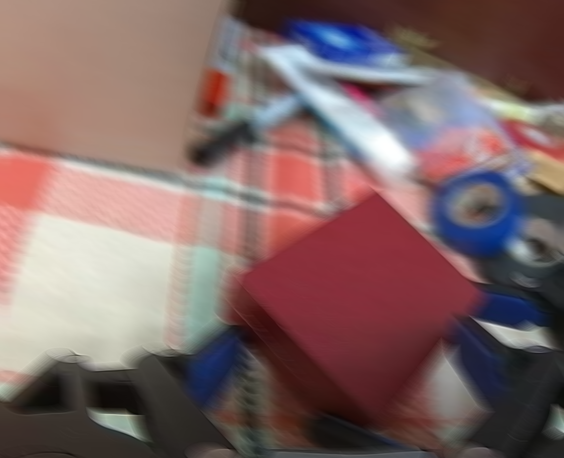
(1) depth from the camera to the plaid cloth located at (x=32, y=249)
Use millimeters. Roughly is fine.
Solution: From the lens, the plaid cloth located at (x=32, y=249) is about 182 mm away.
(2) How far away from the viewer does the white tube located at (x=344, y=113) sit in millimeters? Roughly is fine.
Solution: The white tube located at (x=344, y=113) lies at roughly 285 mm from the camera.
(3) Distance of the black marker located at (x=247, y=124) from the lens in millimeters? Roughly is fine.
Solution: Relative to the camera, the black marker located at (x=247, y=124) sits at a depth of 264 mm.
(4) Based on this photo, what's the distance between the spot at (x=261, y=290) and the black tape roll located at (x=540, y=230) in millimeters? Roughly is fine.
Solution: The black tape roll located at (x=540, y=230) lies at a distance from the spot at (x=261, y=290) of about 203 mm.
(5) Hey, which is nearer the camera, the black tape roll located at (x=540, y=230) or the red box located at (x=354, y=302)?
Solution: The black tape roll located at (x=540, y=230) and the red box located at (x=354, y=302) differ in depth, and the closer of them is the red box.
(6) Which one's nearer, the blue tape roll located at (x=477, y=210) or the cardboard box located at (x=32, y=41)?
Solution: Of the blue tape roll located at (x=477, y=210) and the cardboard box located at (x=32, y=41), the camera is closer to the cardboard box.
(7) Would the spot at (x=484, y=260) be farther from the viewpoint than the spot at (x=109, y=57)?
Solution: yes
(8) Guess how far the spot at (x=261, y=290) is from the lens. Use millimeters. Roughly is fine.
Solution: The range from the camera to the spot at (x=261, y=290) is 145 mm.
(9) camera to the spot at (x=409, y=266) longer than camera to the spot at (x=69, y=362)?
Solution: yes
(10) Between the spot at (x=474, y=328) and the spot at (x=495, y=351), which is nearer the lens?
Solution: Of the spot at (x=495, y=351) and the spot at (x=474, y=328), the one in front from the camera's view is the spot at (x=495, y=351).
